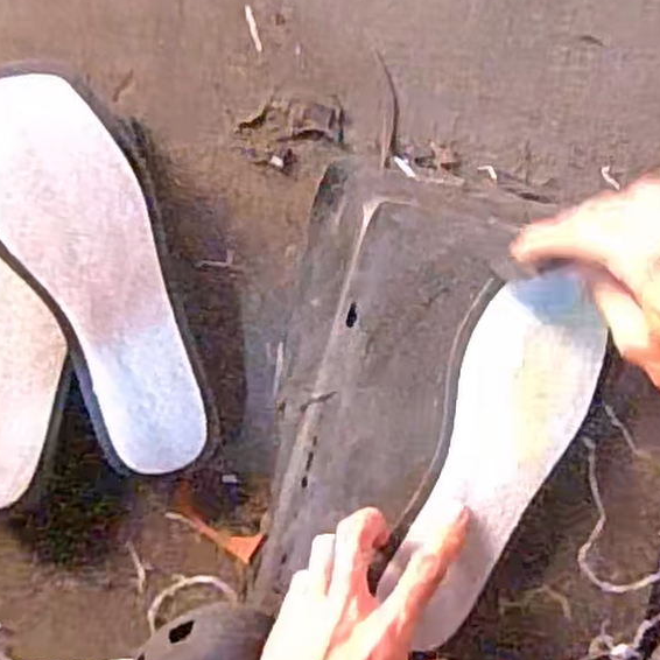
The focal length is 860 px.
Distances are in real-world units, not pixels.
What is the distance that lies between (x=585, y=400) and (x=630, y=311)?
10.1 centimetres

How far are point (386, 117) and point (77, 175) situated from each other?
0.200 meters

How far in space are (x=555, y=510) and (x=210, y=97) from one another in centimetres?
35.4

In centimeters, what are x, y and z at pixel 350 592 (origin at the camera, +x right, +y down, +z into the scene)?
(1.4, 13.9, 46.0)

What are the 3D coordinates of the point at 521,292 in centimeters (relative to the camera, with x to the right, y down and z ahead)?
(12.1, -2.4, 51.8)

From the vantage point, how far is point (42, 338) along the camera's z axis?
1.755 feet

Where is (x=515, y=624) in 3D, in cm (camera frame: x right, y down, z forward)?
(12.1, 18.7, 54.0)

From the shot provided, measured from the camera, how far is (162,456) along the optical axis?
0.545 metres

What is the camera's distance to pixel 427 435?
20.77 inches

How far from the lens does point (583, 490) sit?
0.532 m

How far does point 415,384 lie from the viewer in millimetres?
533

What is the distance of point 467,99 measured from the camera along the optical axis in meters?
0.587

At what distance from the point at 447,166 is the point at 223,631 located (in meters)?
0.322

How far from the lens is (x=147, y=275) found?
21.06 inches

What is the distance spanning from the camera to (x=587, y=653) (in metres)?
0.524

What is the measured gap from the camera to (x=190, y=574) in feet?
1.829

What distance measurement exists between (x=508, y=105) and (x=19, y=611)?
0.457m
